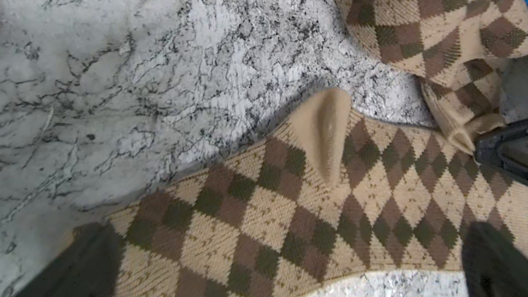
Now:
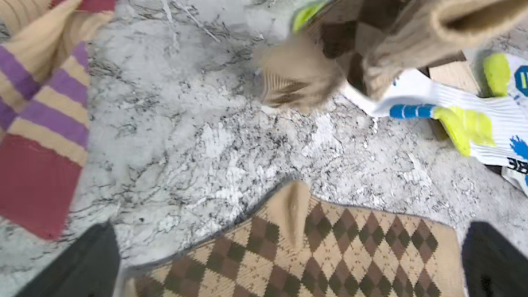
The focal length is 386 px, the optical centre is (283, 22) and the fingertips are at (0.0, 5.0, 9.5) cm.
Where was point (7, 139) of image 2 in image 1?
out of view
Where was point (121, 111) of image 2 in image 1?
out of view
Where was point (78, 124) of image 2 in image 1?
out of view
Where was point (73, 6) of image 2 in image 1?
out of view
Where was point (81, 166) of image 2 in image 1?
out of view
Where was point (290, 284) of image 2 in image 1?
[321, 235]
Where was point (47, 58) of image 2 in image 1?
out of view
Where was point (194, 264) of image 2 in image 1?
[175, 205]
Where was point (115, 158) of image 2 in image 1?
[43, 39]
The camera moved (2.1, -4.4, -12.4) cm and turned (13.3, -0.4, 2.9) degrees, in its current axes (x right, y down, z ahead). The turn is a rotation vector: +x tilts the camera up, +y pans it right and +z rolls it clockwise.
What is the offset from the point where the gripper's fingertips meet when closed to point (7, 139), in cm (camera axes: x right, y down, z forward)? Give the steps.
Match in image 1: out of view, so can't triangulate
Estimated depth ≈ 23.2 cm
Right of the camera ≈ -16.7 cm
Down from the camera ≈ 6.6 cm
Offset = (right, down, depth) - fingertips = (-16.7, 6.6, 23.2) - (0.0, 5.0, 9.5) = (-16.7, 1.6, 13.7) cm
Between the fingers? no
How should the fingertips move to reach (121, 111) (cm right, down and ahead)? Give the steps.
Match in image 1: out of view, so can't triangulate
Estimated depth ≈ 31.0 cm
Right of the camera ≈ -13.0 cm
Down from the camera ≈ 6.7 cm
Offset = (right, down, depth) - fingertips = (-13.0, 6.7, 31.0) - (0.0, 5.0, 9.5) = (-13.0, 1.7, 21.5) cm
Between the fingers? no
